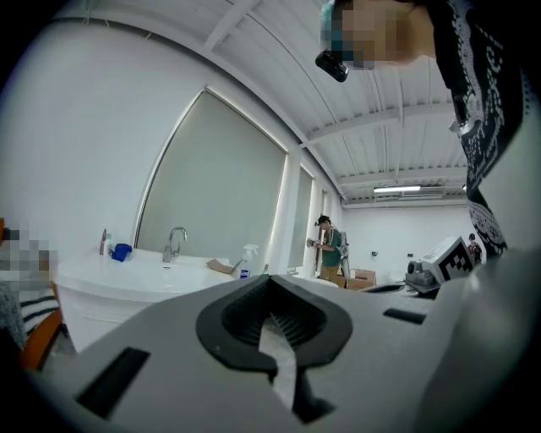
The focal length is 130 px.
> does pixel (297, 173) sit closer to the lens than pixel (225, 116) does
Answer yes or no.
No
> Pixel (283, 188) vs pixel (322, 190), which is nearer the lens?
Pixel (283, 188)
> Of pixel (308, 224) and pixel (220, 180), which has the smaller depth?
Pixel (220, 180)
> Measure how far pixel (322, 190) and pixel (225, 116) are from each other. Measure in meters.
Approx. 2.95 metres
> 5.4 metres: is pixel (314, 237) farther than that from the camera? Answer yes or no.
No
